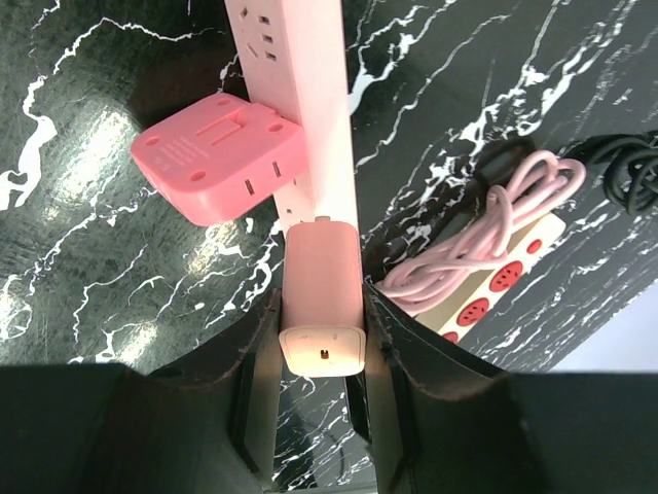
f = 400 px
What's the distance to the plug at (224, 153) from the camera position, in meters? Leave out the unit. 0.147
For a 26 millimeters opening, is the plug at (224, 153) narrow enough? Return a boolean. False
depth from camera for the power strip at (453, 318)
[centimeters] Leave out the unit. 36.6
